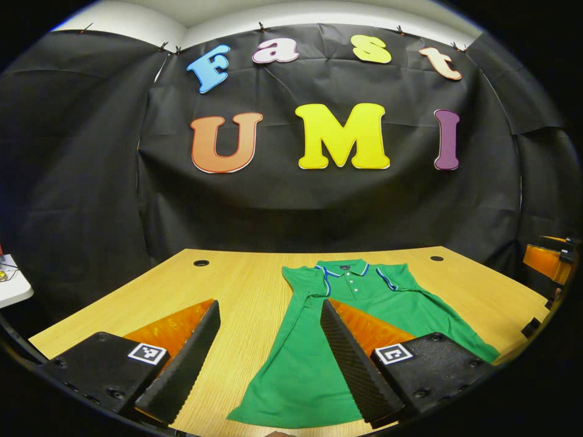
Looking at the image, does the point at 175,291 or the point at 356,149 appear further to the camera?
the point at 356,149

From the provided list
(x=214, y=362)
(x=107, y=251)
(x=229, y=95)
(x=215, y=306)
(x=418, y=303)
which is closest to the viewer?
(x=215, y=306)

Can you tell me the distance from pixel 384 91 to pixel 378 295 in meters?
0.805

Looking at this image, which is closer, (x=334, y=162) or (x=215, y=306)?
(x=215, y=306)

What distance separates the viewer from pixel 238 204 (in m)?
0.681

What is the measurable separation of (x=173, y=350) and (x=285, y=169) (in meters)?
0.667

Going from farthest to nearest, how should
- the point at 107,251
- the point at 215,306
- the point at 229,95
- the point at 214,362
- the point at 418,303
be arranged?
the point at 229,95 > the point at 107,251 > the point at 418,303 > the point at 214,362 > the point at 215,306

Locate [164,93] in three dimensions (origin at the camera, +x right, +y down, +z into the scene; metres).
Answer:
(-0.569, -0.677, 0.574)

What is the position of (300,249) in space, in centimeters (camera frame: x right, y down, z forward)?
(3.6, 12.9, 71.2)

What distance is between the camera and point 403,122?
1.879 feet

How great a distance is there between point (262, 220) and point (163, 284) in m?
0.419

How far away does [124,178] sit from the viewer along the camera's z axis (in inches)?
21.12

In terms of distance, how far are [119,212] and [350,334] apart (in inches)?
31.87

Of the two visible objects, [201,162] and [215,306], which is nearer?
[215,306]

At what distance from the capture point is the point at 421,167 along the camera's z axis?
613mm

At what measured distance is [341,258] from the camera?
0.594 meters

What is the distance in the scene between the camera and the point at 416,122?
564 mm

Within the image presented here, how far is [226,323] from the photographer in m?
0.293

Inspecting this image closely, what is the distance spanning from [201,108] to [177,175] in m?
0.350

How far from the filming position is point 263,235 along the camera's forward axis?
70.5 cm

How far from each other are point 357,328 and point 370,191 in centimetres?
63.4

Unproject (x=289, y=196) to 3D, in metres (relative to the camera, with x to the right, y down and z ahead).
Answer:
(-0.007, -0.088, 0.677)

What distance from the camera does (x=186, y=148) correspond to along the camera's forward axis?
0.646 meters
